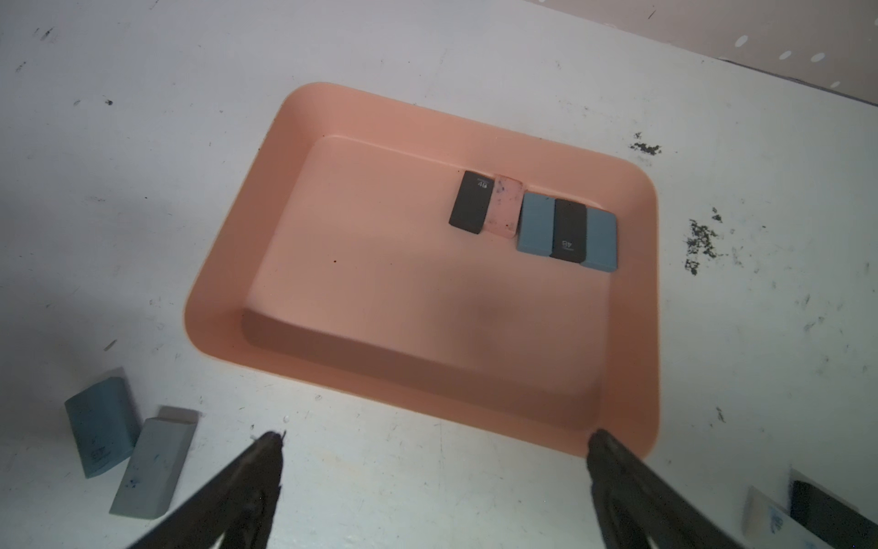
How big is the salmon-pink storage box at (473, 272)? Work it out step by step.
Physical size ≈ 27.1 cm
Opposite edges: (231, 208), (657, 322)
Apparent size = √((657 - 231)² + (322 - 208)²) = 441 px
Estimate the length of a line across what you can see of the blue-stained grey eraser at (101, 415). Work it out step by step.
Physical size ≈ 4.5 cm
Opposite edges: (92, 385), (116, 464)
Apparent size = √((116 - 92)² + (464 - 385)²) = 83 px
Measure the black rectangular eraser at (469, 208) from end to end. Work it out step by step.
Physical size ≈ 4.6 cm
Opposite edges: (463, 230), (481, 175)
Apparent size = √((481 - 463)² + (230 - 175)²) = 58 px
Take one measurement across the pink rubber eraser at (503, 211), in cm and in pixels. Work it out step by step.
Physical size ≈ 4.7 cm
Opposite edges: (498, 235), (511, 179)
Apparent size = √((511 - 498)² + (235 - 179)²) = 57 px
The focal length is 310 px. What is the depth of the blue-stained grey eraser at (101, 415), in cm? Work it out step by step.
Distance = focal length · physical size / apparent size = 310 · 4.5 / 83 = 16.8 cm
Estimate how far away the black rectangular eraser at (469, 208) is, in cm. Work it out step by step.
Distance = focal length · physical size / apparent size = 310 · 4.6 / 58 = 24.6 cm
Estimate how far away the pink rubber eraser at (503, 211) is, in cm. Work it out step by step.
Distance = focal length · physical size / apparent size = 310 · 4.7 / 57 = 25.6 cm
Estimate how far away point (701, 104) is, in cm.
30.4
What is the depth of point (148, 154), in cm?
24.1
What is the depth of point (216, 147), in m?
0.248
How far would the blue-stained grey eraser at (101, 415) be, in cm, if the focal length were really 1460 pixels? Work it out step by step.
Distance = focal length · physical size / apparent size = 1460 · 4.5 / 83 = 79.2 cm
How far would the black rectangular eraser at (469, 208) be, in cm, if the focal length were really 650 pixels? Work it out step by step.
Distance = focal length · physical size / apparent size = 650 · 4.6 / 58 = 51.6 cm
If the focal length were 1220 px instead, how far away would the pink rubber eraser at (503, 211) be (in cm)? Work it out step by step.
Distance = focal length · physical size / apparent size = 1220 · 4.7 / 57 = 100.6 cm
